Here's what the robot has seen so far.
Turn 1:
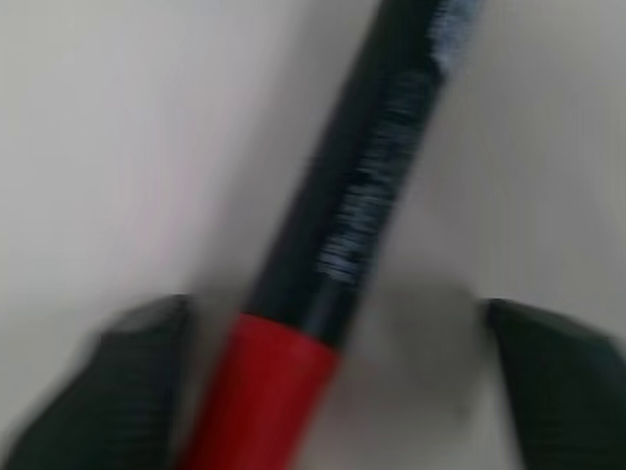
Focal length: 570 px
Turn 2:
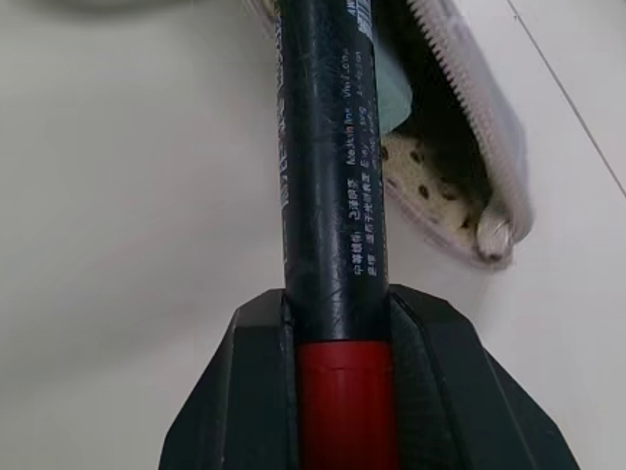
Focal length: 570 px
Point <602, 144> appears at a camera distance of 302 millimeters.
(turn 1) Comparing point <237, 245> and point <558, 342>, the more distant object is point <237, 245>.
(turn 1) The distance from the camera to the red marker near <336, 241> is 88 millimeters.
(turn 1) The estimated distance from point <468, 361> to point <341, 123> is 46 millimeters.
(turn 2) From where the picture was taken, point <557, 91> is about 299 millimeters away.
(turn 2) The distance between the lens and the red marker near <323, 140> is 96 millimeters.
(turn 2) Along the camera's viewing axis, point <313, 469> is 79 millimeters out.
